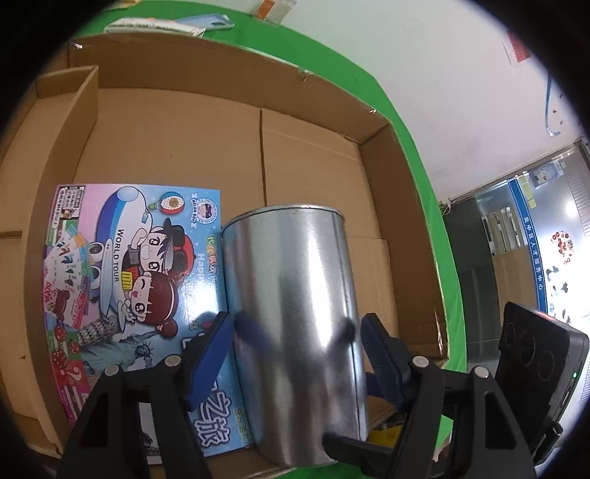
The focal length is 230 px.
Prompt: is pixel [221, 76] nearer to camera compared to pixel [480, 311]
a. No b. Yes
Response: b

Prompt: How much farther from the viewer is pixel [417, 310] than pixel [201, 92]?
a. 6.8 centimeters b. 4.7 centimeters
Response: a

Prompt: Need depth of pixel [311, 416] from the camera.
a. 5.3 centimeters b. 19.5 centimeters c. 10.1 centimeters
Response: c

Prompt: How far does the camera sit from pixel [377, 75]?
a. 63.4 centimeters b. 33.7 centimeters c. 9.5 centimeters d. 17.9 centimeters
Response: a

